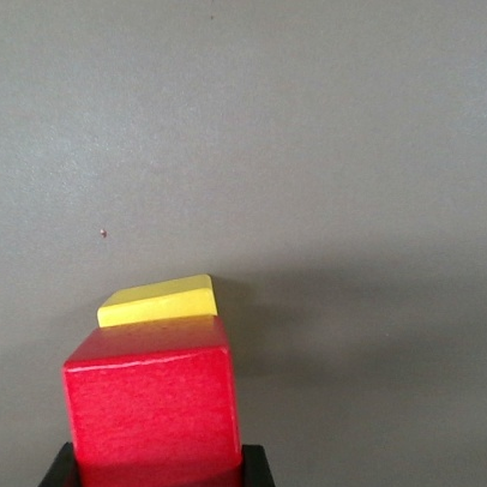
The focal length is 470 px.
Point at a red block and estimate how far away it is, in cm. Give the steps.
Location: (149, 384)
Edge pixels: (70, 421), (235, 403)
Apparent span = √((235 - 70)² + (421 - 403)²) = 166 px
Real span ≈ 4.9 cm
Depth = focal length · real span / apparent span = 470 · 4.9 / 166 = 13.9 cm
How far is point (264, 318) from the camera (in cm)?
23.6
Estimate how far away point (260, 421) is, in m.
0.25
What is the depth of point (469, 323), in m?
0.24
